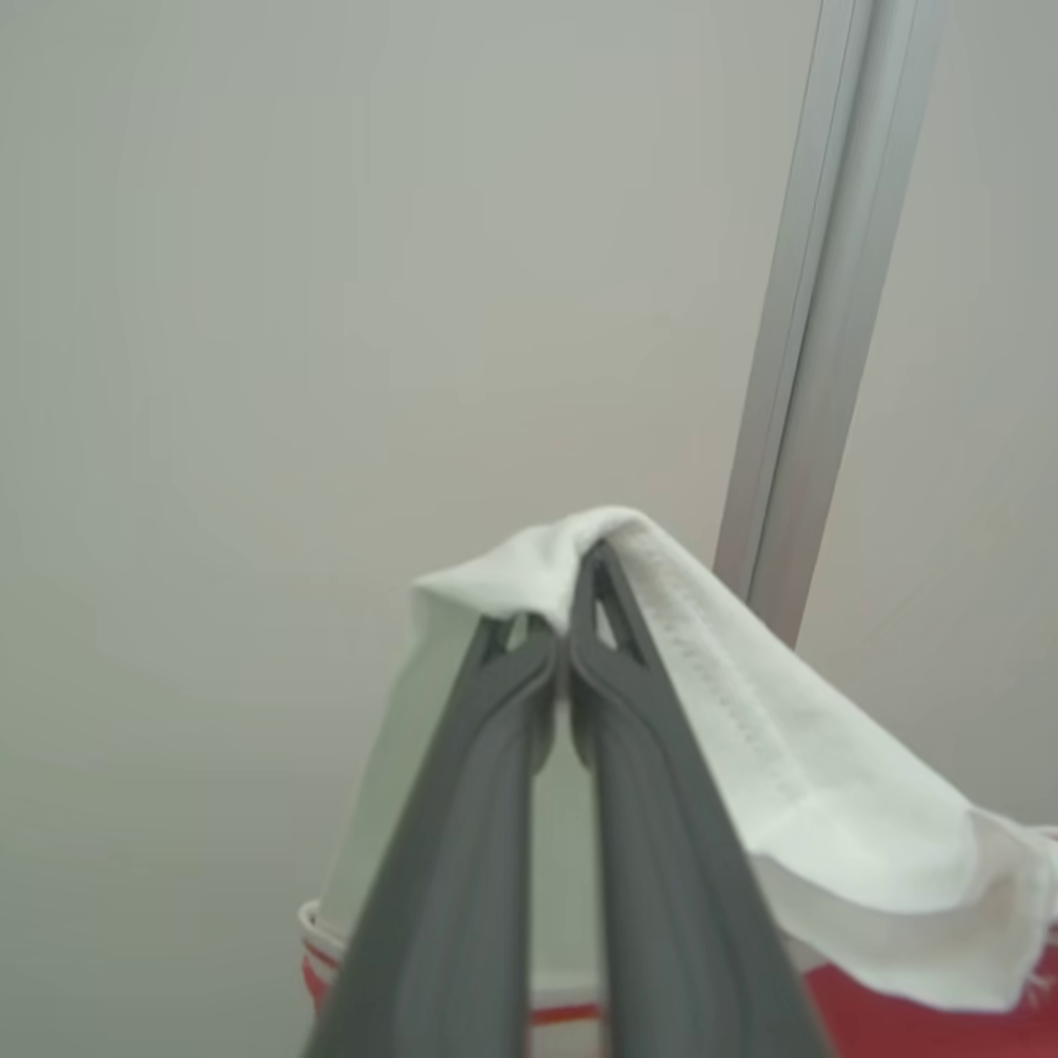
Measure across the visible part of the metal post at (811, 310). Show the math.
Physical size ≈ 6.4 cm
Endpoints: (765, 301), (874, 323)
Size in the image = sqrt((874 - 765)^2 + (323 - 301)^2) = 111 px
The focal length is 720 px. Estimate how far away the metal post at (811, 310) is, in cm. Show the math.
Distance = focal length * physical size / size in the image = 720 * 6.4 / 111 = 41.5 cm
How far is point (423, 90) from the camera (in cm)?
35.1
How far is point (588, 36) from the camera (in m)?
0.356
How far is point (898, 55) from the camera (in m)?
0.354
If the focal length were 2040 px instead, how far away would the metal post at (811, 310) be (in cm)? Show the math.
Distance = focal length * physical size / size in the image = 2040 * 6.4 / 111 = 117.6 cm
